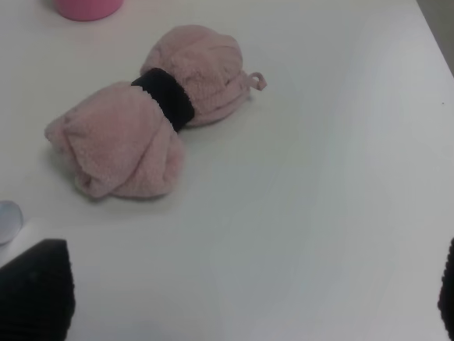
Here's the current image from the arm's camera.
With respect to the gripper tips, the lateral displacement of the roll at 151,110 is 77 mm left.
